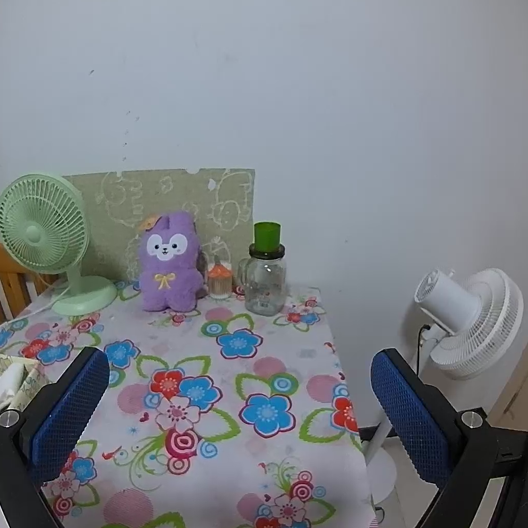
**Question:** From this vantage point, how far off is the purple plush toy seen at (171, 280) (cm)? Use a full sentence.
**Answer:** The purple plush toy seen at (171, 280) lies at roughly 66.8 centimetres from the camera.

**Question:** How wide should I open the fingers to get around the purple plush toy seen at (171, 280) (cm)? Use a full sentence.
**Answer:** The real width of the purple plush toy seen at (171, 280) is roughly 12.5 centimetres.

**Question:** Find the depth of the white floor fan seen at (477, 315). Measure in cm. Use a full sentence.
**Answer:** Looking through the camera, the white floor fan seen at (477, 315) is about 58.0 centimetres away.

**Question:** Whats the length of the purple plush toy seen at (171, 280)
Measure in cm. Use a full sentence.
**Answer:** The longest measurement of the purple plush toy seen at (171, 280) is around 22.3 centimetres.

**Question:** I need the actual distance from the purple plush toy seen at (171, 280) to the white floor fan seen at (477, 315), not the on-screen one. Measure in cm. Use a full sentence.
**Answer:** A string stretched from the purple plush toy seen at (171, 280) to the white floor fan seen at (477, 315) would measure 71.2 centimetres.

